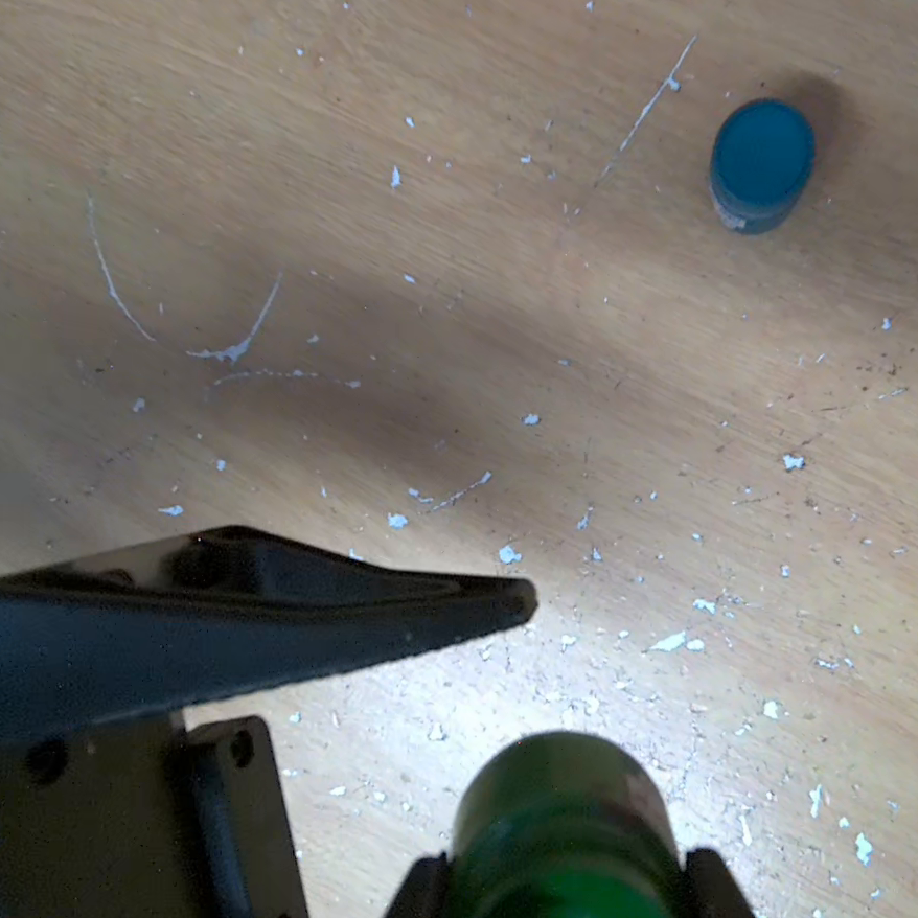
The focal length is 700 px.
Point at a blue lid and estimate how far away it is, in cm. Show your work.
Location: (765, 146)
Endpoints: (711, 164), (812, 164)
Size in pixels = 812 − 711 = 101 px
Actual size ≈ 3.3 cm
Depth = focal length × actual size / size in pixels = 700 × 3.3 / 101 = 22.9 cm
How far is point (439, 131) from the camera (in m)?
0.283
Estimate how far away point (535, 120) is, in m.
0.276
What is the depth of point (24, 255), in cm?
31.7
